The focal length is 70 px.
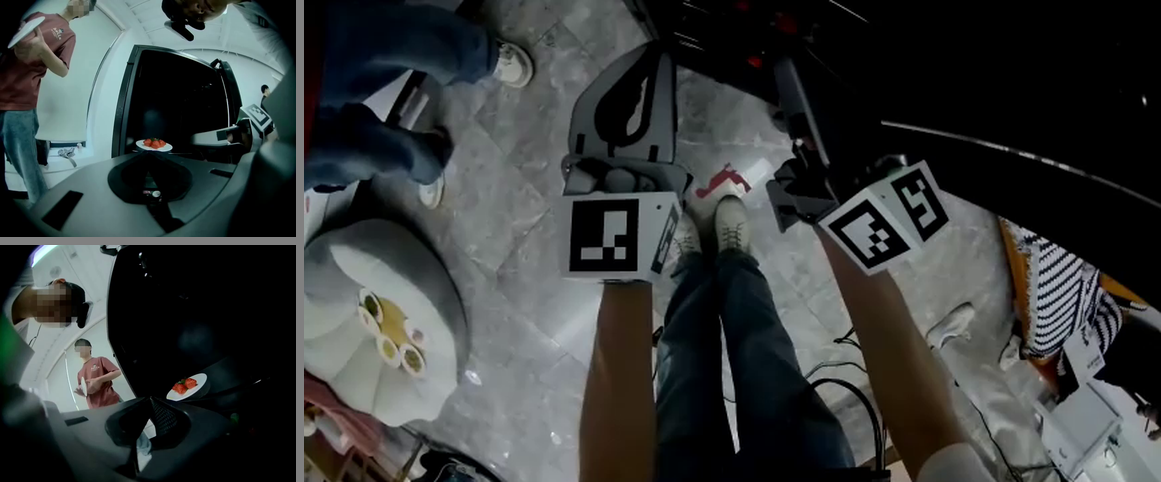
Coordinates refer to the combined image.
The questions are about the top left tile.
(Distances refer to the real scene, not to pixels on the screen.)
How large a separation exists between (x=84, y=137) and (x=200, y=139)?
92.3 cm

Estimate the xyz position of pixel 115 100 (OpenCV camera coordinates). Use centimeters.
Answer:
(-36.7, -20.2, 75.4)

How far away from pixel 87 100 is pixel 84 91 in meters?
0.11

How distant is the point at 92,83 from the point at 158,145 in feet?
3.13

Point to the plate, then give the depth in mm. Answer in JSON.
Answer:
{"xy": [164, 148], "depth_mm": 237}

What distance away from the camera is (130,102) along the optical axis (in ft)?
0.54

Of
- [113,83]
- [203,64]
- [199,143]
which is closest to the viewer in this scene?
[199,143]

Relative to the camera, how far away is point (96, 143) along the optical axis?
565mm

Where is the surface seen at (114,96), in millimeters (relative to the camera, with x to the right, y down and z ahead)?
(-377, -235, 734)

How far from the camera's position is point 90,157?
1.631 feet

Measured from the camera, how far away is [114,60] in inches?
25.91

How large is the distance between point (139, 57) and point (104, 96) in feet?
2.00

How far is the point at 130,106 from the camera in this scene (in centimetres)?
16.3

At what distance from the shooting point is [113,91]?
27.89 inches

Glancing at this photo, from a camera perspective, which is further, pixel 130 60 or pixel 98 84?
pixel 98 84

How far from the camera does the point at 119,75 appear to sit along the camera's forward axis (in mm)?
759

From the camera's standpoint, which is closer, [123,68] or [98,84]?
[98,84]

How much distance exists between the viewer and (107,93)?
65.4cm
